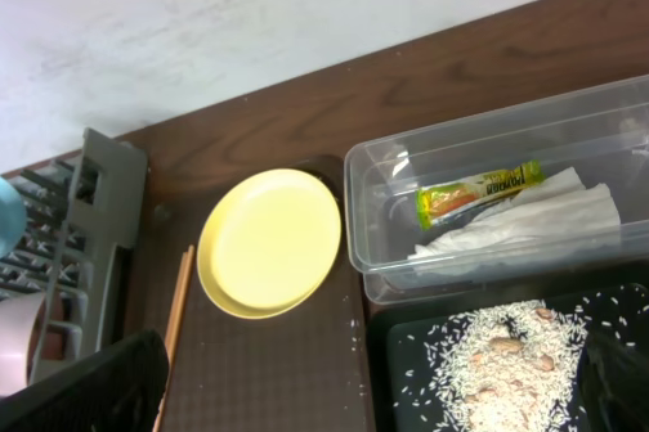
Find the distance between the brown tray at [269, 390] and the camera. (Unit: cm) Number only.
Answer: 43.4
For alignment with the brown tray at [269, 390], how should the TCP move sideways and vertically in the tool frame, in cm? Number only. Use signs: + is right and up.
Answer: [-10.3, -27.6]
